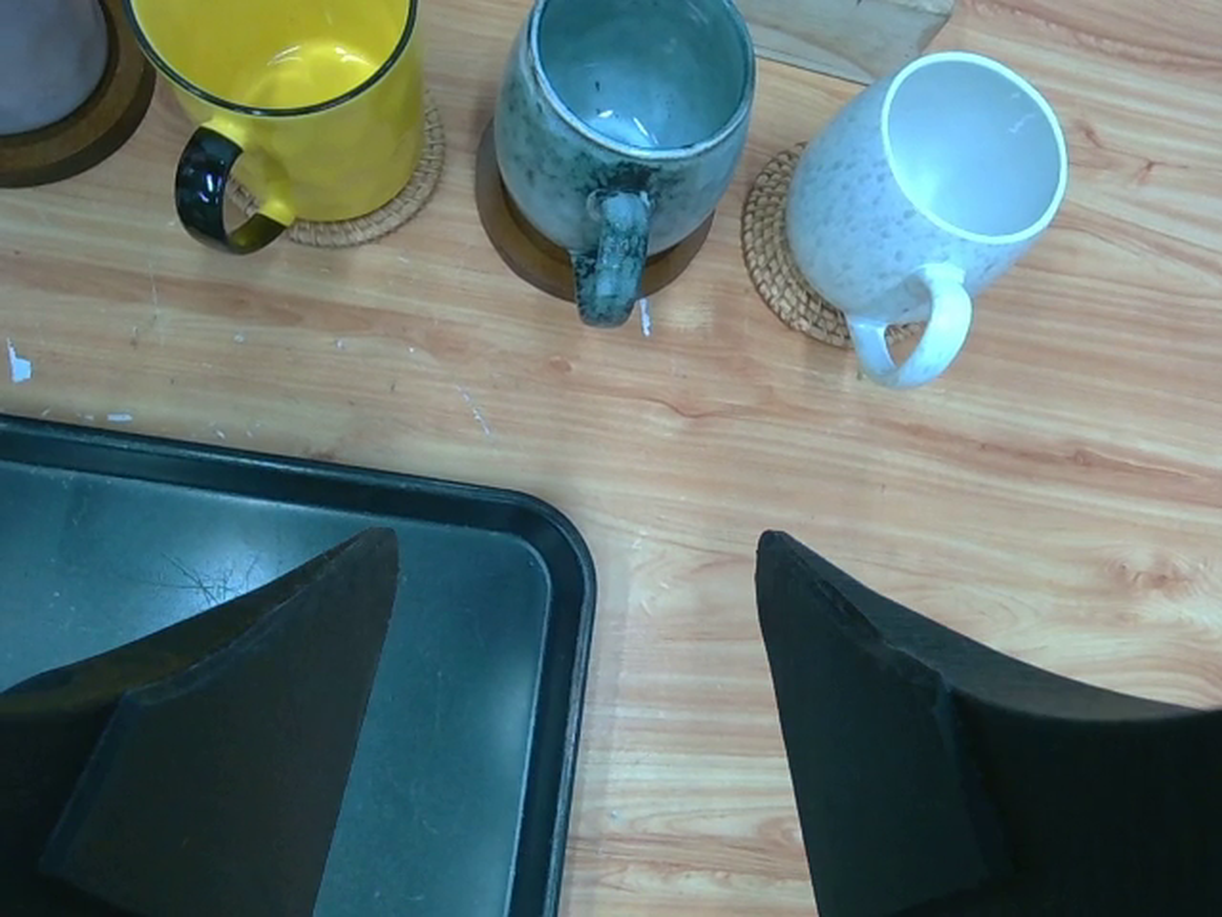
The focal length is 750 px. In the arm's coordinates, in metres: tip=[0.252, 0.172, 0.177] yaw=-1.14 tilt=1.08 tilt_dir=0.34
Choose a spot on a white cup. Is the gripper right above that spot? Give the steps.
White cup: pixel (930, 182)
Spot straight below the gripper: (520, 578)
Gap right in the picture ~ 0.173 m
Gap up in the picture ~ 0.173 m
Picture right, in the arm's axes = (cos(yaw), sin(yaw)) = (cos(-1.14), sin(-1.14)) = (0.418, -0.909)
Picture up, in the arm's axes = (-sin(yaw), cos(yaw)) = (0.909, 0.418)
Move = gap right * picture right + gap up * picture up = 0.173 * (0.418, -0.909) + 0.173 * (0.909, 0.418) = (0.230, -0.085) m
Goal = tip + move = (0.252, 0.172) + (0.230, -0.085) = (0.482, 0.087) m
Length of the move = sqrt(0.230**2 + (-0.085)**2) = 0.245 m
Lined up (within 0.02 m)? 0.245 >= 0.02, so no
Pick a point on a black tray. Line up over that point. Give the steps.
Black tray: pixel (128, 533)
Spot straight below the gripper: (520, 578)
Gap right in the picture ~ -0.149 m
Gap up in the picture ~ 0.015 m
Picture right, in the arm's axes = (cos(yaw), sin(yaw)) = (cos(-1.14), sin(-1.14)) = (0.418, -0.909)
Picture up, in the arm's axes = (-sin(yaw), cos(yaw)) = (0.909, 0.418)
Move = gap right * picture right + gap up * picture up = -0.149 * (0.418, -0.909) + 0.015 * (0.909, 0.418) = (-0.049, 0.142) m
Goal = tip + move = (0.252, 0.172) + (-0.049, 0.142) = (0.203, 0.314) m
Length of the move = sqrt((-0.049)**2 + 0.142**2) = 0.150 m
Lined up before the move (within 0.02 m)? 0.150 >= 0.02, so no
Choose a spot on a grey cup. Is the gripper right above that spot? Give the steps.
Grey cup: pixel (625, 94)
Spot straight below the gripper: (520, 578)
Gap right in the picture ~ 0.038 m
Gap up in the picture ~ 0.208 m
Picture right, in the arm's axes = (cos(yaw), sin(yaw)) = (cos(-1.14), sin(-1.14)) = (0.418, -0.909)
Picture up, in the arm's axes = (-sin(yaw), cos(yaw)) = (0.909, 0.418)
Move = gap right * picture right + gap up * picture up = 0.038 * (0.418, -0.909) + 0.208 * (0.909, 0.418) = (0.205, 0.052) m
Goal = tip + move = (0.252, 0.172) + (0.205, 0.052) = (0.457, 0.224) m
Length of the move = sqrt(0.205**2 + 0.052**2) = 0.211 m
Lined up (within 0.02 m)? 0.211 >= 0.02, so no
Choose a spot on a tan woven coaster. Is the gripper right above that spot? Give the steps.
Tan woven coaster: pixel (783, 287)
Spot straight below the gripper: (520, 578)
Gap right in the picture ~ 0.118 m
Gap up in the picture ~ 0.135 m
Picture right, in the arm's axes = (cos(yaw), sin(yaw)) = (cos(-1.14), sin(-1.14)) = (0.418, -0.909)
Picture up, in the arm's axes = (-sin(yaw), cos(yaw)) = (0.909, 0.418)
Move = gap right * picture right + gap up * picture up = 0.118 * (0.418, -0.909) + 0.135 * (0.909, 0.418) = (0.172, -0.051) m
Goal = tip + move = (0.252, 0.172) + (0.172, -0.051) = (0.424, 0.121) m
Length of the move = sqrt(0.172**2 + (-0.051)**2) = 0.179 m
Lined up (within 0.02 m)? 0.179 >= 0.02, so no
